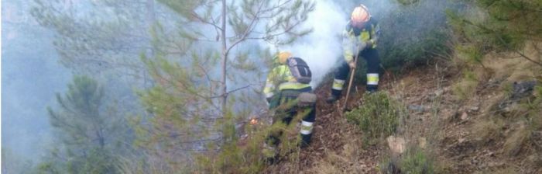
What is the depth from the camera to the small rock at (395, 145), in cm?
479.3
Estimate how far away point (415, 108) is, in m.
6.174
